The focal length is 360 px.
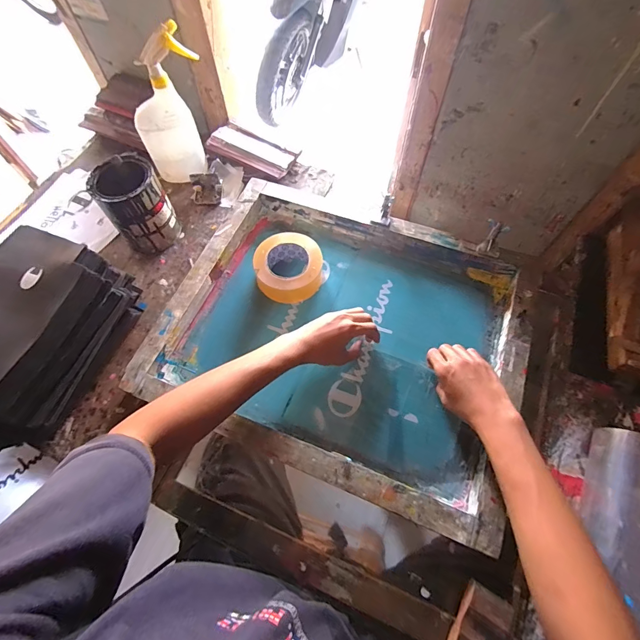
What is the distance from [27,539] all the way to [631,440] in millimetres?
648

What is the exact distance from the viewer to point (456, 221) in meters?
0.785

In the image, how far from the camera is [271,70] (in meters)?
1.449

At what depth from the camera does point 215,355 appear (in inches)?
24.21

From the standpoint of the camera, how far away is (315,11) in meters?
1.454

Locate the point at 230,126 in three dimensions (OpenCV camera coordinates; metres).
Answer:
(-0.201, -0.433, 0.796)

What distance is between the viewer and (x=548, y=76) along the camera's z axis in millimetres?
506

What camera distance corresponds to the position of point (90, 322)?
531mm

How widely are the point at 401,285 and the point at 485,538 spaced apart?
1.305ft

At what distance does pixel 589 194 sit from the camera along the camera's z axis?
0.622 m

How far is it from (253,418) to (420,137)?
57.3 cm

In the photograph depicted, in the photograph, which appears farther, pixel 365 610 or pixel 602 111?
pixel 602 111

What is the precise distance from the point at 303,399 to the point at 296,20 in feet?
5.019

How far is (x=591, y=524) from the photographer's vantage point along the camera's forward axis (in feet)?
1.510

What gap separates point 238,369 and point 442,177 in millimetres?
547

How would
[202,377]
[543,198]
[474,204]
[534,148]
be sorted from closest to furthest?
[202,377], [534,148], [543,198], [474,204]

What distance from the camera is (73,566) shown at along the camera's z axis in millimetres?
246

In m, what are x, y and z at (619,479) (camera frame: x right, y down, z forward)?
(0.381, 0.203, 0.470)

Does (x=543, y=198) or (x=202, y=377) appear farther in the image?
(x=543, y=198)

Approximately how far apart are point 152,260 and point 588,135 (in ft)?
2.515

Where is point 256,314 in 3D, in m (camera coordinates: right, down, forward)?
(-0.115, -0.010, 0.644)

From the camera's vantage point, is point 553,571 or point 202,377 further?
point 202,377

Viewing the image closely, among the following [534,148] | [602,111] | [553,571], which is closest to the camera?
[553,571]
